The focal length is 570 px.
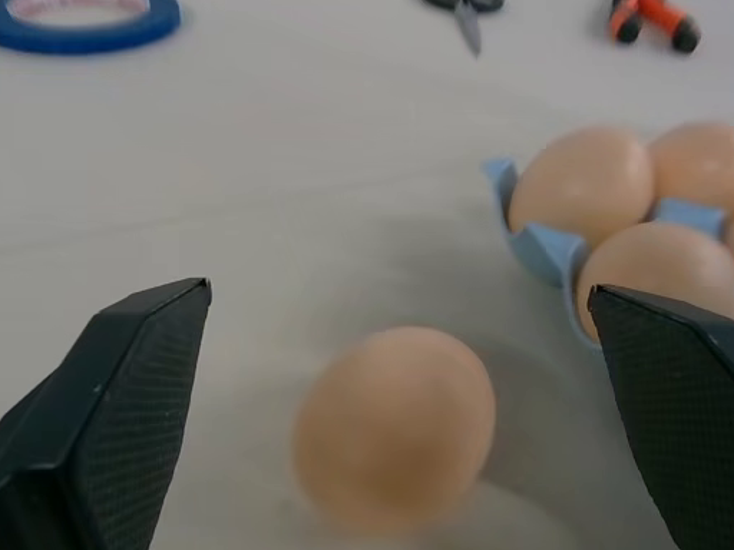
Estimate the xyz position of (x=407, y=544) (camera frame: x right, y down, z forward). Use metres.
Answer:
(0.008, 0.055, 0.114)

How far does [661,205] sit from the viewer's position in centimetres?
16.3

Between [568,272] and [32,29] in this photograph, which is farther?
[32,29]

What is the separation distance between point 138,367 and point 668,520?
0.245ft

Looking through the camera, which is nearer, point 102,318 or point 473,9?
point 102,318

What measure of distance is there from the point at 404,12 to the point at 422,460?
1.153 feet

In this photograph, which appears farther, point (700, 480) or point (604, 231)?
point (604, 231)

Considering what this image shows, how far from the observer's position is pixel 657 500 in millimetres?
82

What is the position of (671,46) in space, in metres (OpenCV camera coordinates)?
(0.205, -0.154, 0.375)

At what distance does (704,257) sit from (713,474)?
8.2cm

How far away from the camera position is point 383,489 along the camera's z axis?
0.363ft

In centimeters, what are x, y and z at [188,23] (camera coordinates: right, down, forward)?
(-11.1, -15.7, 34.6)

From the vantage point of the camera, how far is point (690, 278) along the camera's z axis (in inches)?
5.24

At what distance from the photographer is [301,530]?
0.112m

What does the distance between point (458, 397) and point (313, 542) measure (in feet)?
0.136

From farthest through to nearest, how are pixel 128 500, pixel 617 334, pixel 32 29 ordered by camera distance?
1. pixel 32 29
2. pixel 617 334
3. pixel 128 500

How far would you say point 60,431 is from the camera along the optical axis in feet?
0.192

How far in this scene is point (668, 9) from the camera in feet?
1.284

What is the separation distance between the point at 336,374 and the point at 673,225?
0.321 feet

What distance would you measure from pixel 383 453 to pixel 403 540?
19mm

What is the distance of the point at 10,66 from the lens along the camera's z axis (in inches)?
11.30

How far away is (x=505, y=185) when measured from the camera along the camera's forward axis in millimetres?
191

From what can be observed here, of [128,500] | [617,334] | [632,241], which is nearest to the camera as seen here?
[128,500]
